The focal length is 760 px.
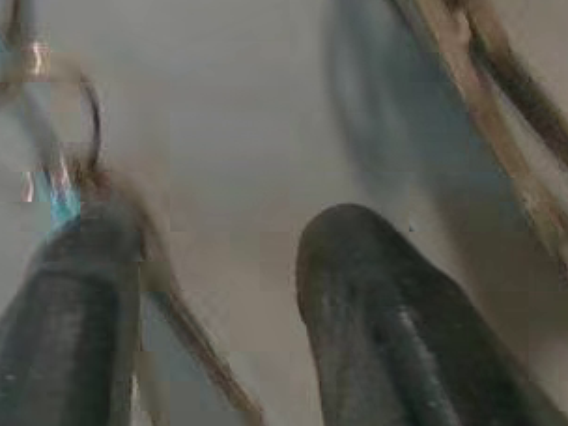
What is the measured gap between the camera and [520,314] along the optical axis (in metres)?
0.11

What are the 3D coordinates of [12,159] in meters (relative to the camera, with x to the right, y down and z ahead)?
(-0.048, -0.009, 0.127)

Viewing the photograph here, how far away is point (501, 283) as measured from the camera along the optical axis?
0.345 ft

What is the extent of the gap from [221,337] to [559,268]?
51 mm

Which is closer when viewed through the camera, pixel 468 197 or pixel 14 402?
pixel 14 402

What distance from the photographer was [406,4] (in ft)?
0.33

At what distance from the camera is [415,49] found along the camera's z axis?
100 millimetres

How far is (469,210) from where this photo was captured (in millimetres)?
104

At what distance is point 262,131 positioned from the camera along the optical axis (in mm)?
112

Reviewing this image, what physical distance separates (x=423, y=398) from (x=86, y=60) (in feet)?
0.25

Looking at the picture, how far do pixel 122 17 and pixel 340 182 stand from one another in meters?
0.04

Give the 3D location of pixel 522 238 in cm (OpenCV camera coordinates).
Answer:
(3.0, 0.3, 10.3)

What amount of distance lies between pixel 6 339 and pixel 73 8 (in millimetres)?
67

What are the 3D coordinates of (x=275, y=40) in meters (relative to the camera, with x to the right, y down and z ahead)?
(-0.001, -0.025, 0.107)

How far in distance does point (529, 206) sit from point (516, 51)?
20 millimetres

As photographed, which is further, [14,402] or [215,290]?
[215,290]

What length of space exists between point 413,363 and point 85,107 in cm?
7.2

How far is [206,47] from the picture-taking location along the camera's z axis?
0.11 m

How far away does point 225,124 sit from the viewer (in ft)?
0.37

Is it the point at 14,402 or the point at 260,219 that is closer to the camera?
the point at 14,402

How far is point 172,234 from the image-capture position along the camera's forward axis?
121 mm
